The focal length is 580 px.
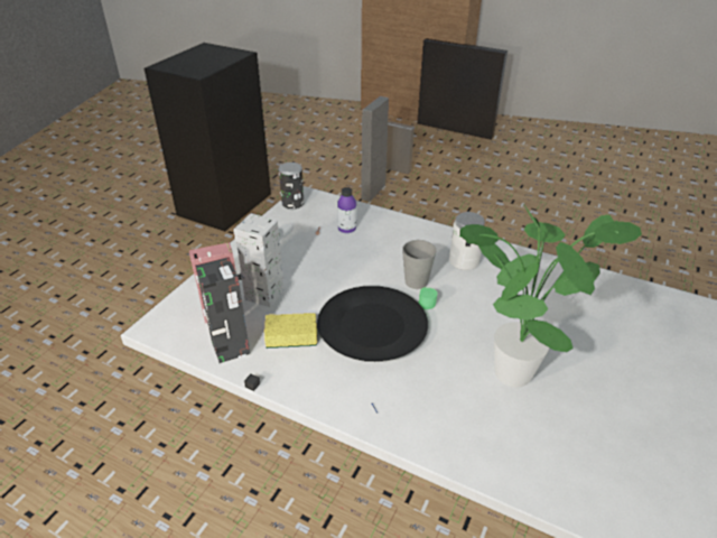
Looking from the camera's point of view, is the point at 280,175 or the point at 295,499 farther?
the point at 295,499

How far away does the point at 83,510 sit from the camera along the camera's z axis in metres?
1.776

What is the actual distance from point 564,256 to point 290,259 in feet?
2.568

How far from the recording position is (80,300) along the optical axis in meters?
2.532

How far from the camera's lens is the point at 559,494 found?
3.218 feet

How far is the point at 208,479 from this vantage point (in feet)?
6.109

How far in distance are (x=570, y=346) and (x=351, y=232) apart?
710 millimetres

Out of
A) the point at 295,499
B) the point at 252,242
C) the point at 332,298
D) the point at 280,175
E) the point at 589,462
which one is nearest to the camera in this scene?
the point at 589,462

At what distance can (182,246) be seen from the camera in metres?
2.856

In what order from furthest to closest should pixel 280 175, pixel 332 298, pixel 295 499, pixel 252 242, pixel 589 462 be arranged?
pixel 295 499
pixel 280 175
pixel 332 298
pixel 252 242
pixel 589 462

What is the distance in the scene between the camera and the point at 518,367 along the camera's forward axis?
1112 mm

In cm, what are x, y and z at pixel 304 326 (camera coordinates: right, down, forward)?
(-11.6, 12.4, 124.5)

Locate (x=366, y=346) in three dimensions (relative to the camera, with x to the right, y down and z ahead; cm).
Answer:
(1.8, 16.7, 124.3)

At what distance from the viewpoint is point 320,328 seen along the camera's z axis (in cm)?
127.0

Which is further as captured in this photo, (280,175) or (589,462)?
(280,175)

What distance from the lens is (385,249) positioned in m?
1.527

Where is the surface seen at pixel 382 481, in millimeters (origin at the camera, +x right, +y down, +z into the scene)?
(77, 680, 1860)

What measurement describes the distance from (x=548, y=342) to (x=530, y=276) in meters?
0.135

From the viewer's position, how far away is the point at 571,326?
4.271 ft

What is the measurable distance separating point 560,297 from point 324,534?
3.234 ft

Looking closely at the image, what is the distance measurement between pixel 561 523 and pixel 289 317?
656mm

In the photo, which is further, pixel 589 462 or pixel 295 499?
pixel 295 499

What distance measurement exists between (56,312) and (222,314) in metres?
1.688
